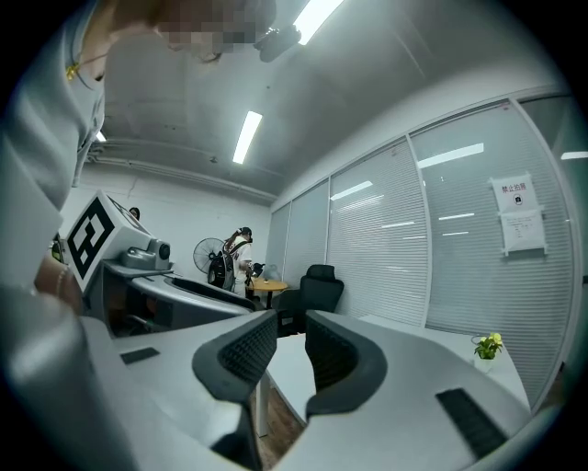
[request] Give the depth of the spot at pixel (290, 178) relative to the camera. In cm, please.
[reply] approx. 289.9 centimeters
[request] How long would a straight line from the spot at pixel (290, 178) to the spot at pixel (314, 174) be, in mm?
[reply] approx. 923 millimeters
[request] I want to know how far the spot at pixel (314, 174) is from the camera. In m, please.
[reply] approx. 2.123 meters
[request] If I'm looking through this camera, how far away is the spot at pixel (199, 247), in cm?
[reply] approx. 248.8 centimeters
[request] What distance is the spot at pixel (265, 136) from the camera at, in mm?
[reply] approx. 2188 millimeters
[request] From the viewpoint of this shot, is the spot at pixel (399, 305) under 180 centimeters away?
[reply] yes
